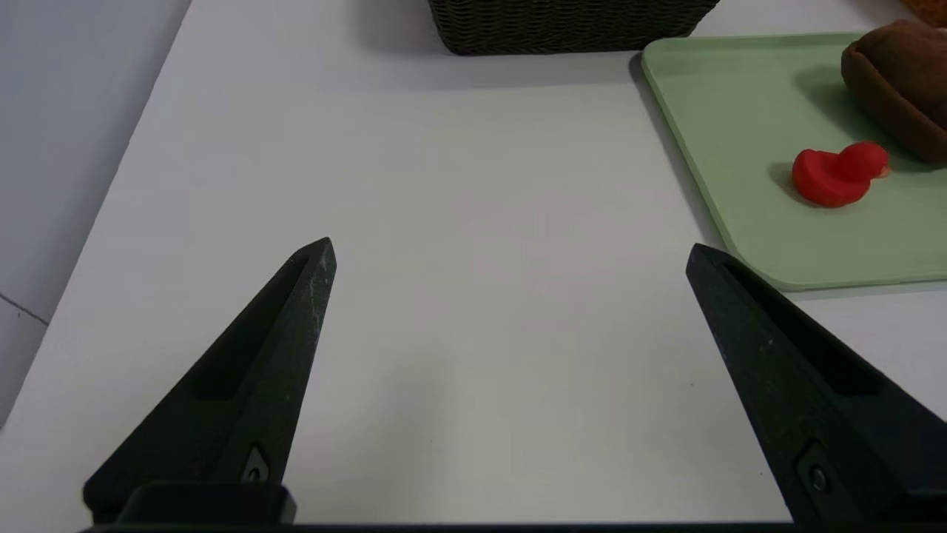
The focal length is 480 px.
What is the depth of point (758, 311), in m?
0.094
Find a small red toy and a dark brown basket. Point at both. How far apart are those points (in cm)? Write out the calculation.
Small red toy: at (833, 176), depth ≈ 32.5 cm
Dark brown basket: at (484, 27), depth ≈ 40.4 cm
Offset in the image plane ≈ 27.7 cm
Depth offset = 40.4 - 32.5 = 7.9 cm
Total distance = √(offset in the image plane² + depth offset²) = √(27.7² + 7.9²) = 28.8 cm
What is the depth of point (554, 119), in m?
0.388
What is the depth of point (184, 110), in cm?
38.8
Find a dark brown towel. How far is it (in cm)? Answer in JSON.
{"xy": [896, 60], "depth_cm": 35.7}
